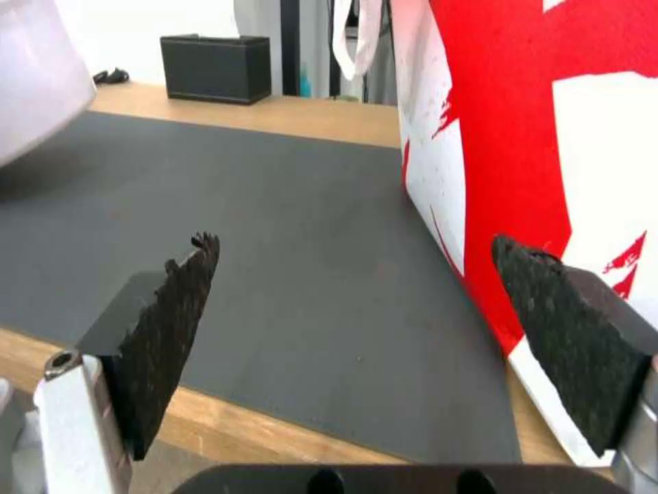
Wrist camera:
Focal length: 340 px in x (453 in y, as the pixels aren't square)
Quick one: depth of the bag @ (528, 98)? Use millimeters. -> Roughly 145 millimeters.
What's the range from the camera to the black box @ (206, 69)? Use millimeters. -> Roughly 706 millimeters.
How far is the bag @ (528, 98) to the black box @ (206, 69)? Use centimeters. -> Roughly 70.2 centimeters.
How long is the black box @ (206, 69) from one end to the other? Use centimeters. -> Roughly 22.8 centimeters.
